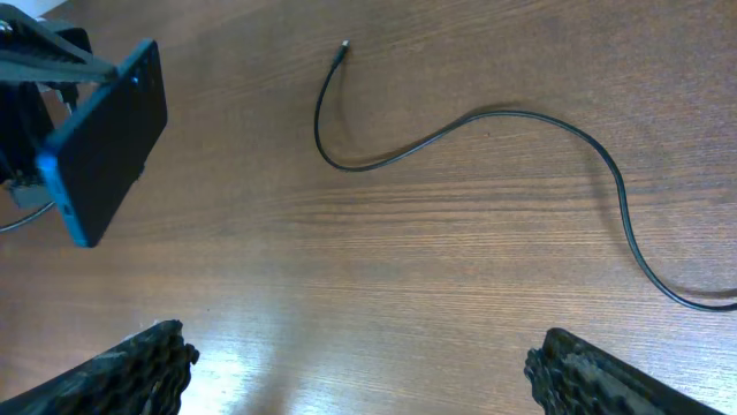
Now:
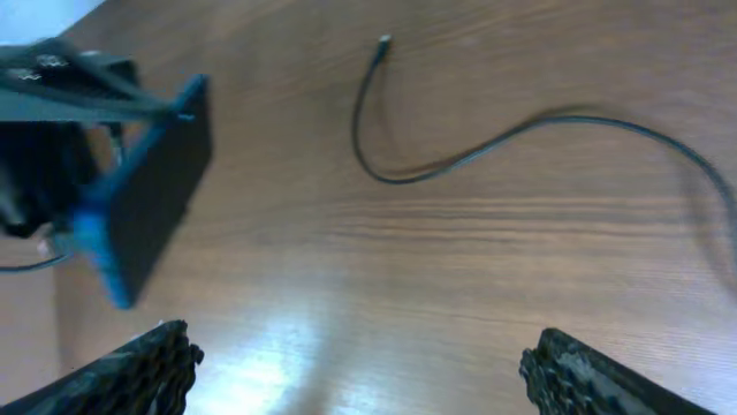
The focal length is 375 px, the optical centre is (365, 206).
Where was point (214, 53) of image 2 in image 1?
[182, 53]
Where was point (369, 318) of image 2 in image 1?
[326, 300]
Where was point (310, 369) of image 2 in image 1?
[269, 355]
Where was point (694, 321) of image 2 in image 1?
[599, 280]
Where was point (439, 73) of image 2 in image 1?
[391, 74]
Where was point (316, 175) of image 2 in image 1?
[278, 167]
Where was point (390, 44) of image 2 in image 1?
[350, 49]
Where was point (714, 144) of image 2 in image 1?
[608, 134]
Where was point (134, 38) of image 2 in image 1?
[97, 37]
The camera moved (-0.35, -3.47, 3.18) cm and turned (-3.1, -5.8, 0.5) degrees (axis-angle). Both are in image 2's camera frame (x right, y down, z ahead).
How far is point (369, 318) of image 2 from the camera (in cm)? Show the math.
Match in image 1: (326, 300)
Lens distortion: small
Without the rotation = (326, 300) rotated by (3.1, 5.8, -0.5) degrees = (365, 278)
Shift in y = 278 - 318 = -40 px
Pixels from centre = 278 - 206 = 72 px
Depth = (focal length * move down - pixels from centre * move ahead) / shift = (375 * (-3.47) - 72 * 3.18) / (-40) = (-1301.25 - 228.96) / (-40) = -1530.21 / (-40) = 38.3 cm
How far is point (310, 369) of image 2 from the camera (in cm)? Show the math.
Match in image 1: (269, 355)
Lens distortion: small
Without the rotation = (269, 355) rotated by (3.1, 5.8, -0.5) degrees = (311, 330)
Shift in y = 330 - 369 = -39 px
Pixels from centre = 330 - 206 = 124 px
Depth = (focal length * move down - pixels from centre * move ahead) / shift = (375 * (-3.47) - 124 * 3.18) / (-39) = (-1301.25 - 394.32) / (-39) = -1695.57 / (-39) = 43.5 cm
